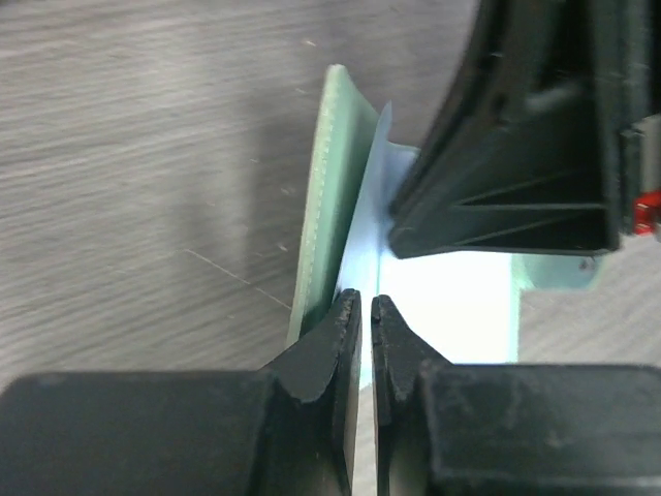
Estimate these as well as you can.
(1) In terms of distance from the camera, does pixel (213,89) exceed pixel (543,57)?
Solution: Yes
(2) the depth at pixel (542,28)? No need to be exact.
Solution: Approximately 9 centimeters
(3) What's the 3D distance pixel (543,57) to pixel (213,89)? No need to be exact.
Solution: Approximately 12 centimeters
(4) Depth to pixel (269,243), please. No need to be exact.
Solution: Approximately 18 centimeters
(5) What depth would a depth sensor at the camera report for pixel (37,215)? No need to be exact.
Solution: Approximately 15 centimeters
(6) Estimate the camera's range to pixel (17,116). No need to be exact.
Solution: Approximately 15 centimeters
